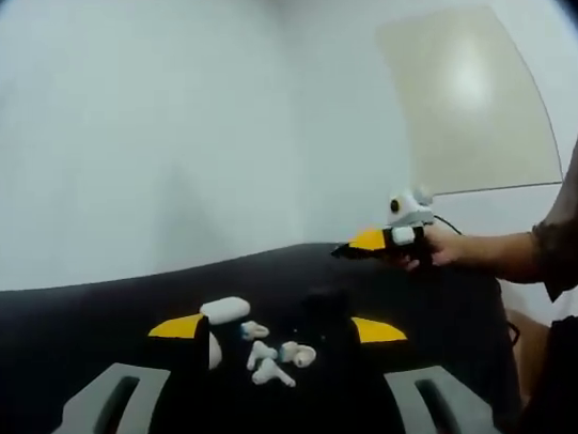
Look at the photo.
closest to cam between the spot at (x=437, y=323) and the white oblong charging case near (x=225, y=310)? The spot at (x=437, y=323).
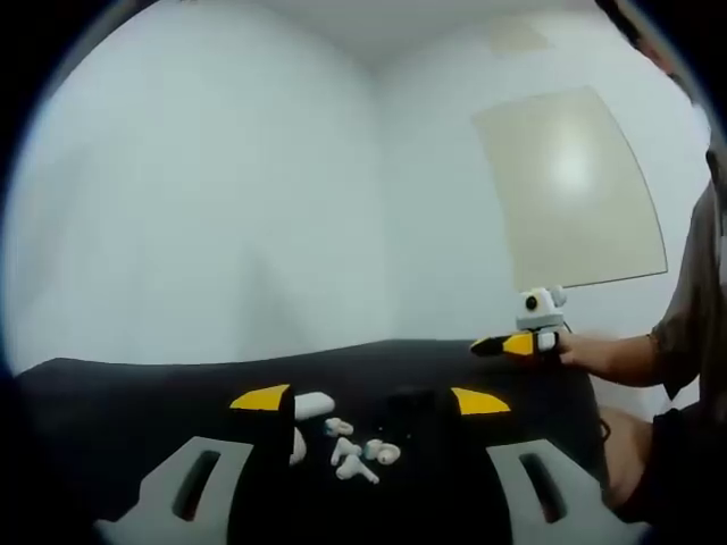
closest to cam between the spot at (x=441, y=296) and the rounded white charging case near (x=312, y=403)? The rounded white charging case near (x=312, y=403).
